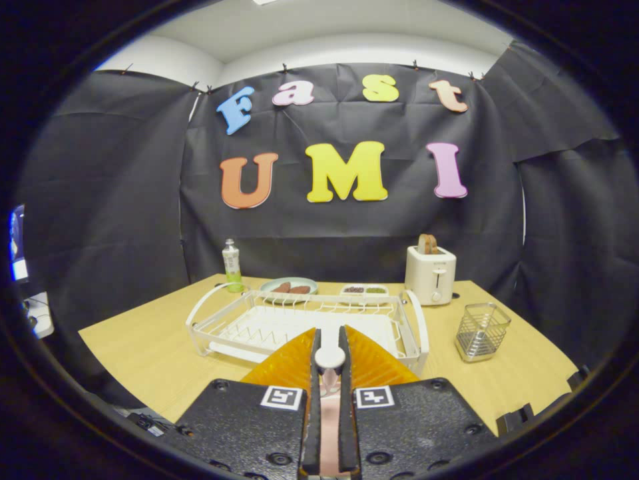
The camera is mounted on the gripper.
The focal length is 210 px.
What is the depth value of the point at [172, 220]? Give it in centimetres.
93.0 cm.

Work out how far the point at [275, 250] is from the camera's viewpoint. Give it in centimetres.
96.9 cm.

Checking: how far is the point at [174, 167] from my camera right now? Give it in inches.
35.5 in.

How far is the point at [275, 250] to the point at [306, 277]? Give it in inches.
7.8 in.

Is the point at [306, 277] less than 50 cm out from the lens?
No.

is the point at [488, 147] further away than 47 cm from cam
Yes.

